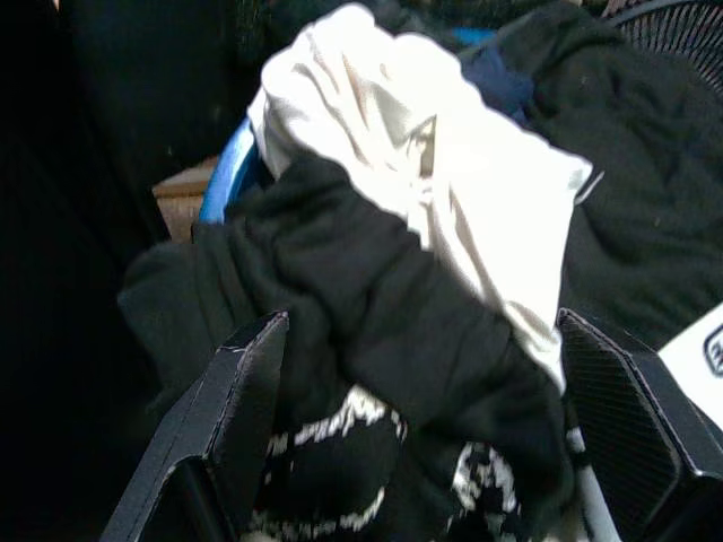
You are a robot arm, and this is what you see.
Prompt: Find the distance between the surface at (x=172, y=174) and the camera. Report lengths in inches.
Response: 14.0 in

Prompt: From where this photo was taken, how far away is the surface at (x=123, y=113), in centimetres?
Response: 30.5 cm

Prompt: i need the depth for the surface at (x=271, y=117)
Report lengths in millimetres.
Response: 192 mm

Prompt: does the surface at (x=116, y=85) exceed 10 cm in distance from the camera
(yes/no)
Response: yes

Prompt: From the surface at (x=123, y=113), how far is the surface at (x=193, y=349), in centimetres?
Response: 24.6 cm

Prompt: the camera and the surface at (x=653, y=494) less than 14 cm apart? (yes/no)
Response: yes

